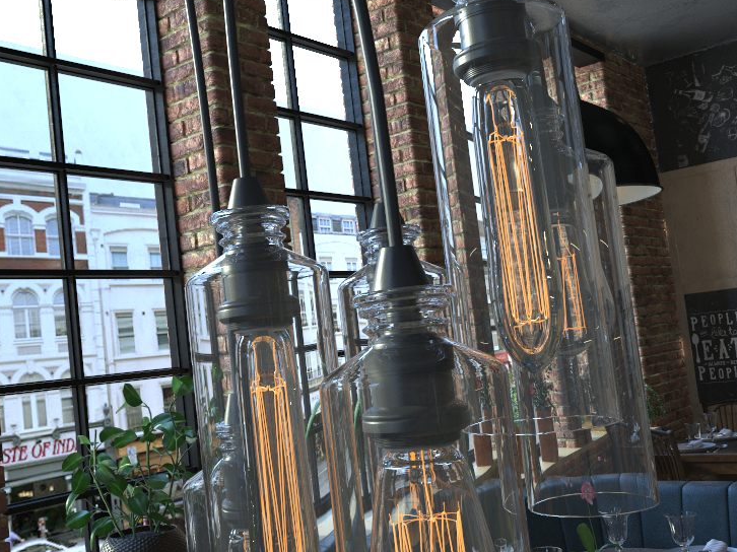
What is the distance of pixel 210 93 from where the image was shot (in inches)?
119

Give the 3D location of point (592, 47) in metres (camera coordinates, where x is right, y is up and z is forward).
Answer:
(1.42, 1.47, 5.92)

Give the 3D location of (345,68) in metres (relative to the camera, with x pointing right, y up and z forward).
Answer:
(-0.11, 0.96, 4.16)

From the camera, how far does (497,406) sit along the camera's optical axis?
35cm

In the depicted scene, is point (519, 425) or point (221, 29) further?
point (221, 29)

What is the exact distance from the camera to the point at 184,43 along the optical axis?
3.10 m

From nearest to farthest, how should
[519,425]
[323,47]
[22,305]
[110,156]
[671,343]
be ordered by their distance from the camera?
[519,425]
[22,305]
[110,156]
[323,47]
[671,343]

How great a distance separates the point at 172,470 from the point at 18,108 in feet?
3.99

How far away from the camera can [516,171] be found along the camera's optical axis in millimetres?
444

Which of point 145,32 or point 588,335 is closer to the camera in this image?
point 588,335

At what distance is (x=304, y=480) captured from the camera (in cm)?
44

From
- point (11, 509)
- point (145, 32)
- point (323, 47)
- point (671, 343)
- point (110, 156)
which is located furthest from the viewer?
point (671, 343)

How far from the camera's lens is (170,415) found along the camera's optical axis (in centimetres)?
262

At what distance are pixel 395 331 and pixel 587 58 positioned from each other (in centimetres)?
590

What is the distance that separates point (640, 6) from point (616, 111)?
834 mm

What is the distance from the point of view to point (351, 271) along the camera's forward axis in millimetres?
3913

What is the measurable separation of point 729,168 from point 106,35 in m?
4.71

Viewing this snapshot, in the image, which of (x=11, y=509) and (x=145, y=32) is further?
(x=145, y=32)

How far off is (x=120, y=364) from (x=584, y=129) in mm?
1599

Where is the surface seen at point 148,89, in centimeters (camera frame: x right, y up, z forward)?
(-78, 66, 314)

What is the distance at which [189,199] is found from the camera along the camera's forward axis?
3080mm

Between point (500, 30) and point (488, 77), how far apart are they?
0.02 m

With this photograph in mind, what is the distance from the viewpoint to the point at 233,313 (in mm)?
442
